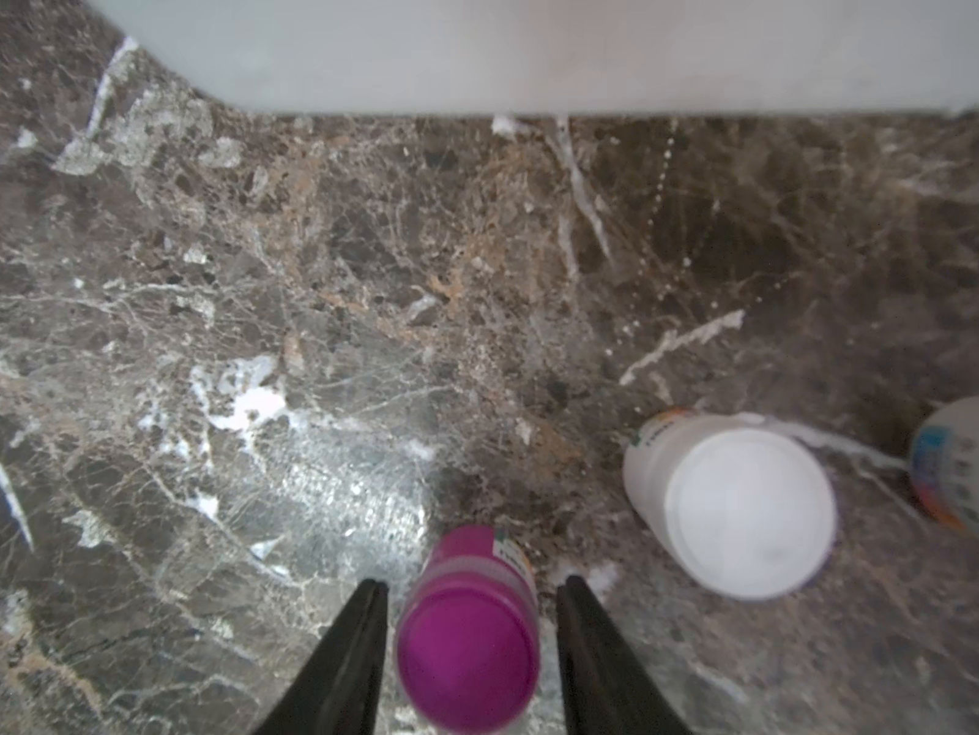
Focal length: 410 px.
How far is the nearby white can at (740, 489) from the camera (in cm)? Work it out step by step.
Actual size ≈ 3.4 cm
Endpoints: (670, 554), (797, 437)
Size in pixels = √((797 - 670)² + (554 - 437)²) = 173 px
Depth = focal length · actual size / size in pixels = 410 · 3.4 / 173 = 8.1 cm
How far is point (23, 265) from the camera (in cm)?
14.0
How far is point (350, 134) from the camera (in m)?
0.126
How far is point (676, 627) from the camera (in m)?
0.118
